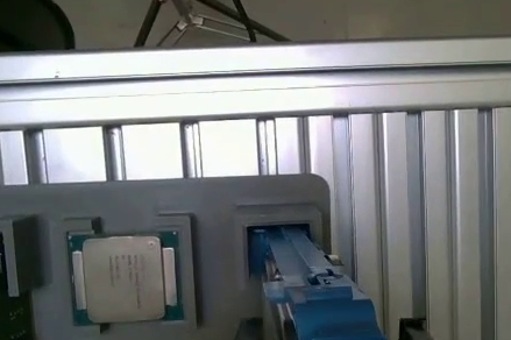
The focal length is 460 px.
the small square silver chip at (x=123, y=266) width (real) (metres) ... 0.040
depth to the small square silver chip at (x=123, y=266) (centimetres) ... 22.8
